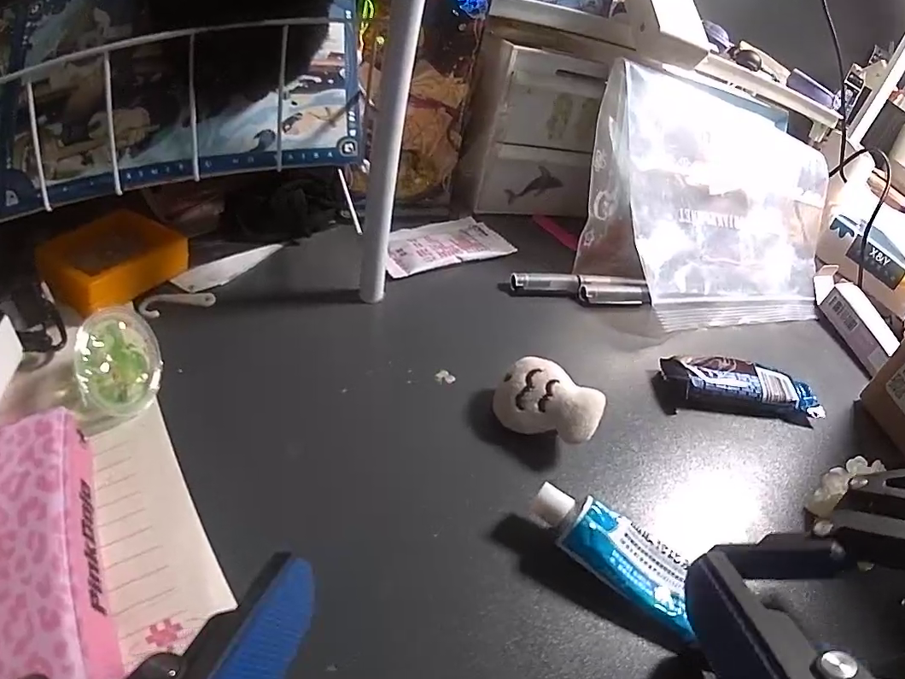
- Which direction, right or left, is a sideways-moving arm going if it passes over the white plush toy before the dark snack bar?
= right
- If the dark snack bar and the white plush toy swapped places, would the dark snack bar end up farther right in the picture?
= no
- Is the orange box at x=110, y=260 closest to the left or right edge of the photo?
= left
